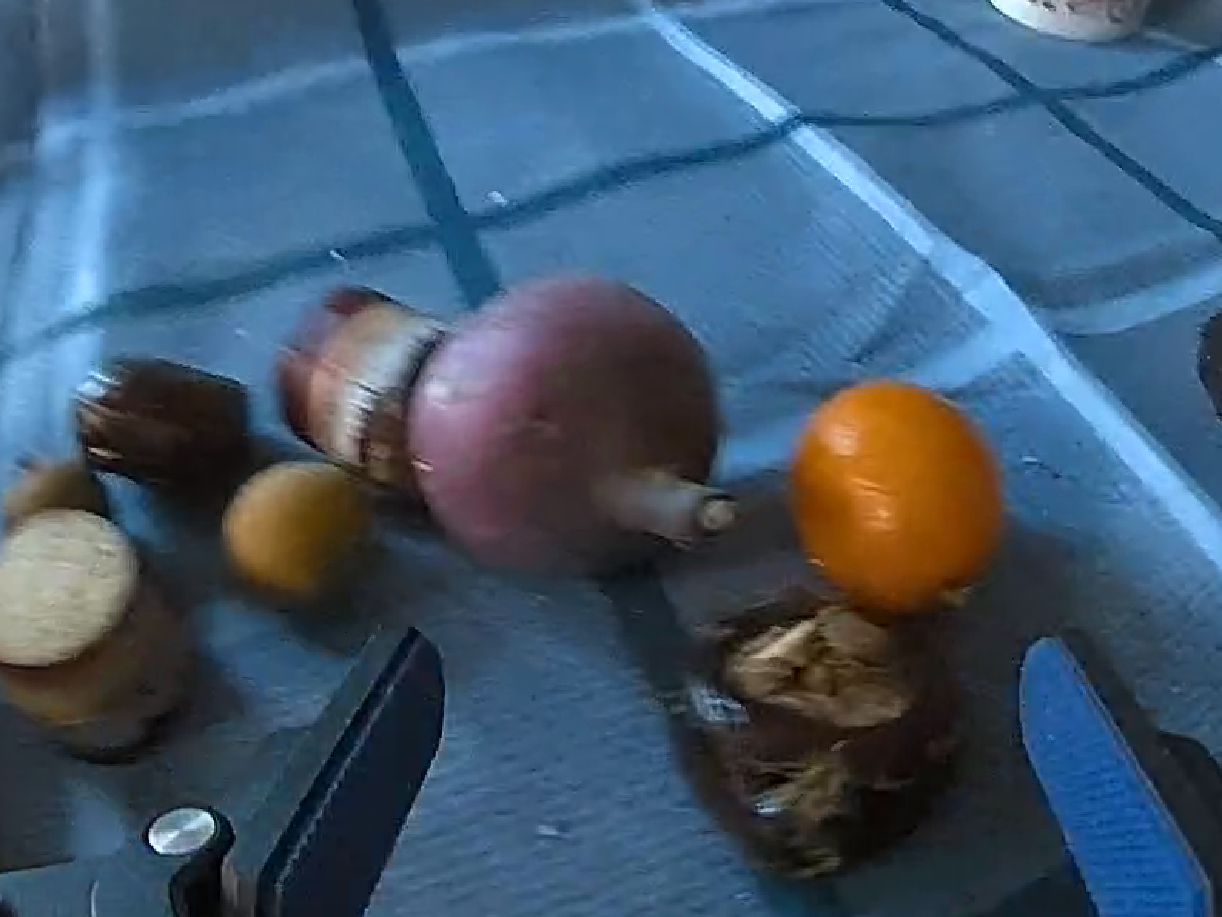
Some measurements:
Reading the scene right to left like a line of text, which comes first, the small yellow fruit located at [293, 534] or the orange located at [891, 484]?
the orange
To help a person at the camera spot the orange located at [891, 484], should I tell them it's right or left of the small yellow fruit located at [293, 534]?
right
